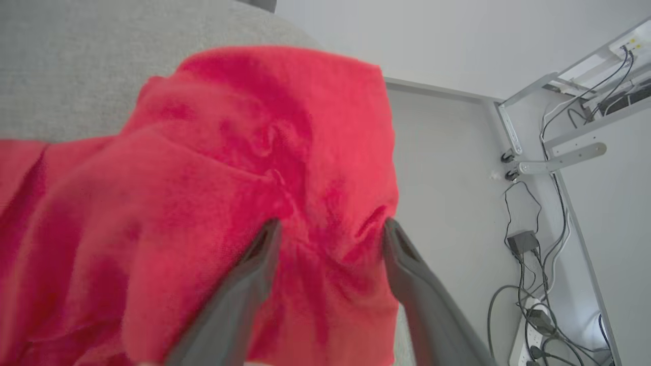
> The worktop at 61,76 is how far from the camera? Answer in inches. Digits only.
6.7
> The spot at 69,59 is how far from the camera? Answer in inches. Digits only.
7.0
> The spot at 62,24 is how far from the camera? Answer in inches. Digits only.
7.4
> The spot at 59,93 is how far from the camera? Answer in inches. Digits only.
6.5
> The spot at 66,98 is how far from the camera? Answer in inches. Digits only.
6.5
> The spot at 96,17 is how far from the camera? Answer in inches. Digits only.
8.0
